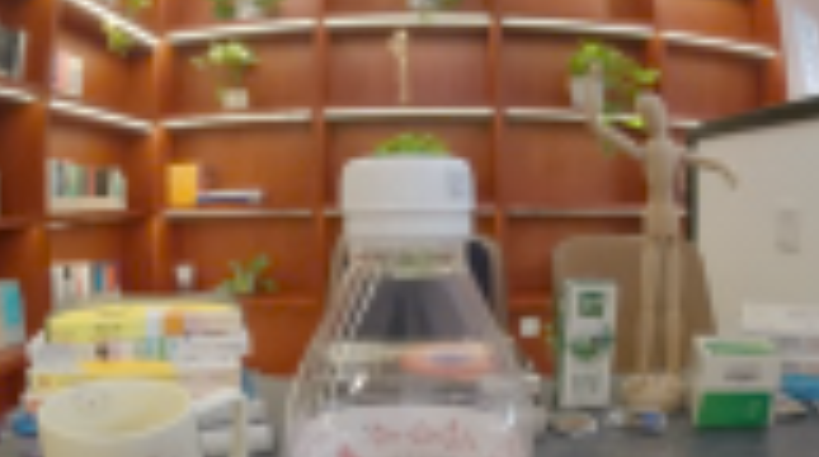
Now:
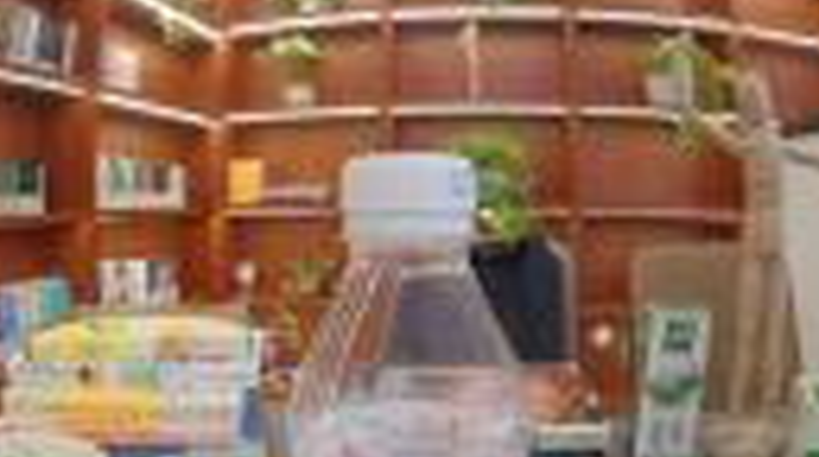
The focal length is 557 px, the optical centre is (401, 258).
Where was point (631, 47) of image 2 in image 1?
[555, 52]
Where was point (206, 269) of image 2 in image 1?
[146, 271]
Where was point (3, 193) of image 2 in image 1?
out of view
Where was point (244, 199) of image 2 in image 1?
[182, 201]
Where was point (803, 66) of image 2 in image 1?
[726, 68]
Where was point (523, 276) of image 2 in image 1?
hidden
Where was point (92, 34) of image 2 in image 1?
[42, 41]
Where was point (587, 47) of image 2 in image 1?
[512, 52]
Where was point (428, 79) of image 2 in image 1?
[359, 83]
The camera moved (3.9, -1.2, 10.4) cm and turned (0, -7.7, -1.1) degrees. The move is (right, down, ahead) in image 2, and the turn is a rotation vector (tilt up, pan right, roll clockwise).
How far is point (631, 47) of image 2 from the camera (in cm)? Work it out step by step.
Same point in image 1: (555, 52)
Lens distortion: too large to triangulate
Depth ≈ 226.6 cm
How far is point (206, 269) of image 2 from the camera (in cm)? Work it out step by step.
Same point in image 1: (146, 271)
Lens distortion: too large to triangulate
Depth ≈ 255.8 cm
